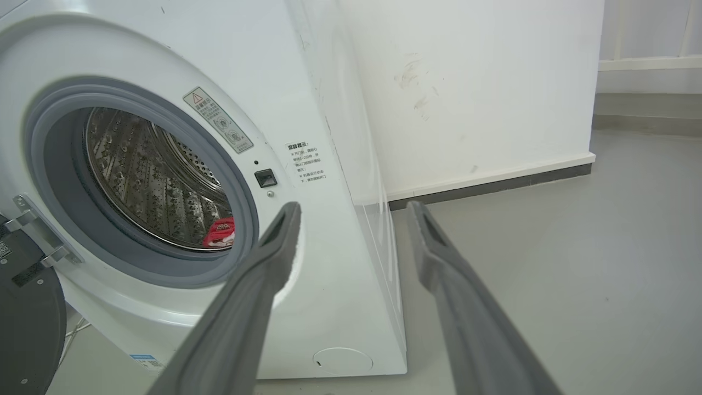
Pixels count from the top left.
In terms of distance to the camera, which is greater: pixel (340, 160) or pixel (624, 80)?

pixel (624, 80)

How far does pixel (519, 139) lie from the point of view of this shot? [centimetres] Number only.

82.8

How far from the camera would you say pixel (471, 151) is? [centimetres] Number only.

86.7

